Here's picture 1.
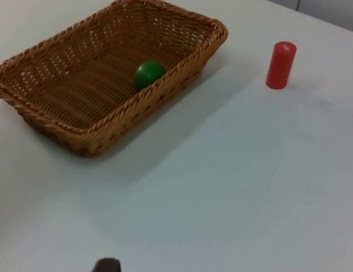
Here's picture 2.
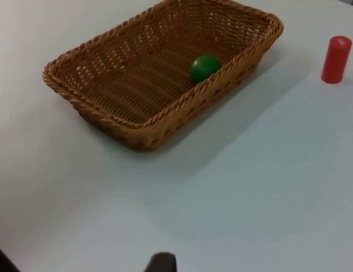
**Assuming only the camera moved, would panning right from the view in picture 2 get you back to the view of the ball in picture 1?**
Yes

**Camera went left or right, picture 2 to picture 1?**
Right

